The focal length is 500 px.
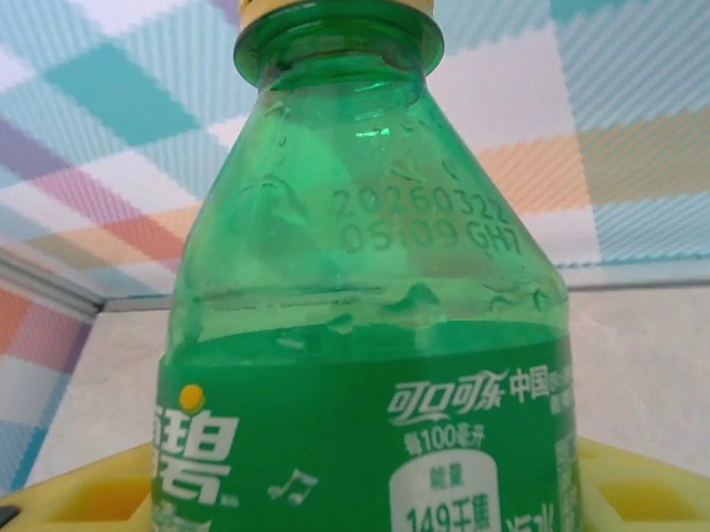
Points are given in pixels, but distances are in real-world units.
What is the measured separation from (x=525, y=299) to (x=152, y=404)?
66.7 cm

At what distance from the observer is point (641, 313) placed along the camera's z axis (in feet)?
1.338

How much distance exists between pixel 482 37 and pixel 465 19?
0.050 feet

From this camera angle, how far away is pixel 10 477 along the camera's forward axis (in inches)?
28.65

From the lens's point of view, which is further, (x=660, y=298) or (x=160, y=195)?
(x=160, y=195)

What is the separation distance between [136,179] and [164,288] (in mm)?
297

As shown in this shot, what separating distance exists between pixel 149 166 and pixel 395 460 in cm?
46.2

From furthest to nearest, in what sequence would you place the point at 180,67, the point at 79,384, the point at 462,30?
the point at 79,384
the point at 180,67
the point at 462,30

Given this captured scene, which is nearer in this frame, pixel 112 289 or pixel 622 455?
pixel 622 455

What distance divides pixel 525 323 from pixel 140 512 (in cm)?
5.5

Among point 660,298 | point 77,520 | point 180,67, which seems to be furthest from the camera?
point 660,298

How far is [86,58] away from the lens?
0.346 m

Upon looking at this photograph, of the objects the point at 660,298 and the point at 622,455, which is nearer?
the point at 622,455

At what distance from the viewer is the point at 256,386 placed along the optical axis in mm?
54

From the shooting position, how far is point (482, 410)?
0.178 ft

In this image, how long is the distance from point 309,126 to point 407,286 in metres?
0.030

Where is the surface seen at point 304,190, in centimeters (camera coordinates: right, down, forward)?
(-0.7, -1.0, 6.5)

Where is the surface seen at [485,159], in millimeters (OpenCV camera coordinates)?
(97, -80, 365)

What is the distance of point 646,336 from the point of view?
398 mm

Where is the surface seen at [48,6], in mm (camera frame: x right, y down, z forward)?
(-192, -163, 313)

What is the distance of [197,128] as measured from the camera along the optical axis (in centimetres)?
39.5

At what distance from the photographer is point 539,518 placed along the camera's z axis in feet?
0.183

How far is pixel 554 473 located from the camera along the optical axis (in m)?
0.059
